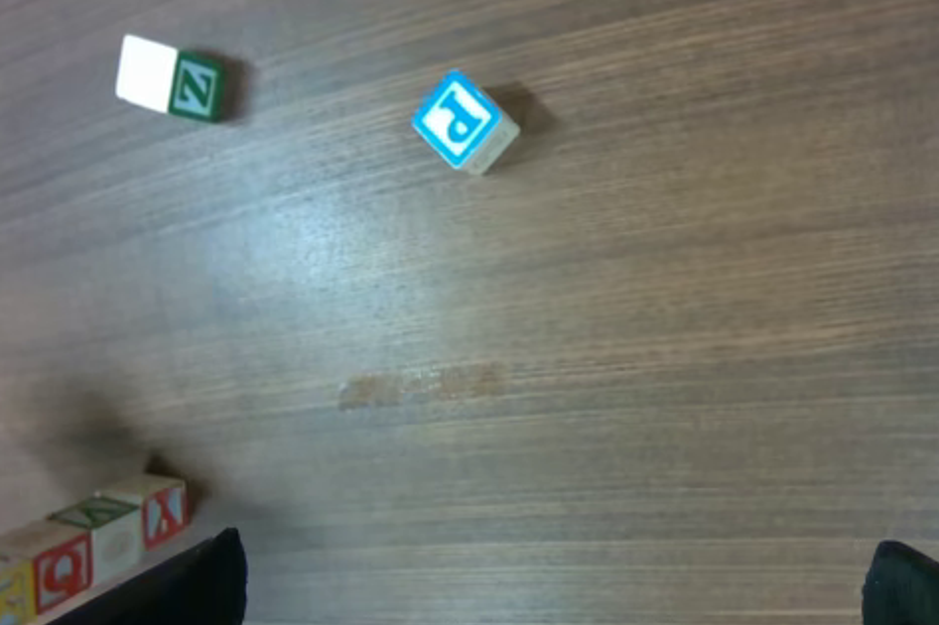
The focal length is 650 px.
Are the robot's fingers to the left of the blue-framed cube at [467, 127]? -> No
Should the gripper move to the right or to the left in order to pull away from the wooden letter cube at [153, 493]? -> right
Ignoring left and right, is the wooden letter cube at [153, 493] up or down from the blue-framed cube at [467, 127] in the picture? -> down
